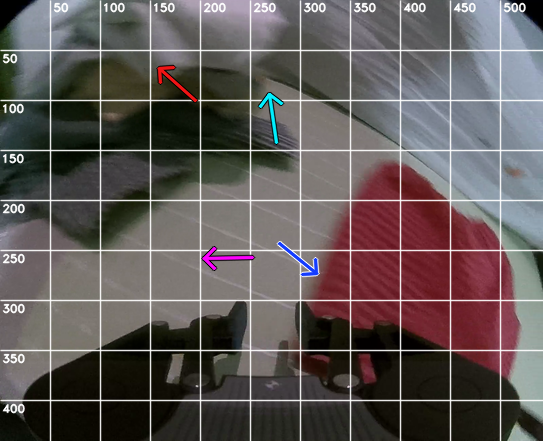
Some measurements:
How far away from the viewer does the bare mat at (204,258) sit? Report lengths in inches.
Around 8.6 inches.

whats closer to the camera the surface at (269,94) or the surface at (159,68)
The surface at (159,68).

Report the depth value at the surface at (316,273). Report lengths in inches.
Around 9.5 inches.

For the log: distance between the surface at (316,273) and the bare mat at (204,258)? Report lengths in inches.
Around 4.3 inches.

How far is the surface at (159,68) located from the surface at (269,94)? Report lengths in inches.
Around 12.7 inches.

